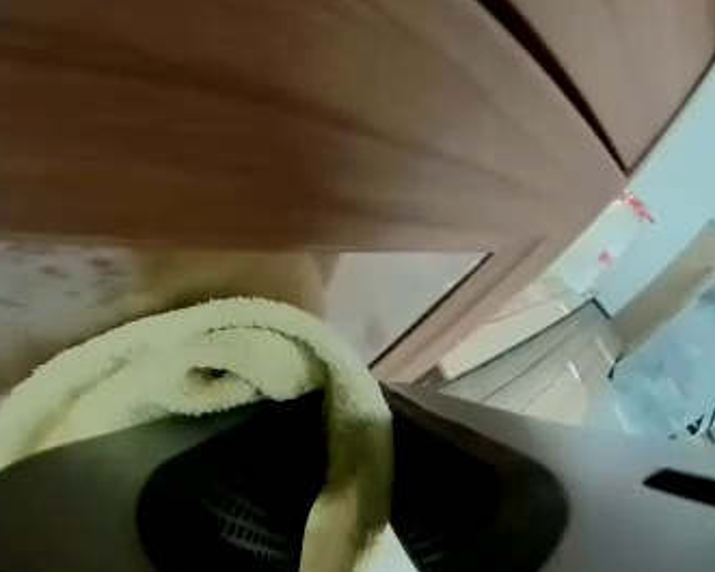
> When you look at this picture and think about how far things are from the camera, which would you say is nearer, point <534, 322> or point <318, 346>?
point <318, 346>
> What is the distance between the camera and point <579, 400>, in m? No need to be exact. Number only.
1.12
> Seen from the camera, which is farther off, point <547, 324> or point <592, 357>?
point <592, 357>
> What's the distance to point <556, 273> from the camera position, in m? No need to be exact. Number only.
1.57
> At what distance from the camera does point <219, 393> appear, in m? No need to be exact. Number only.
0.09
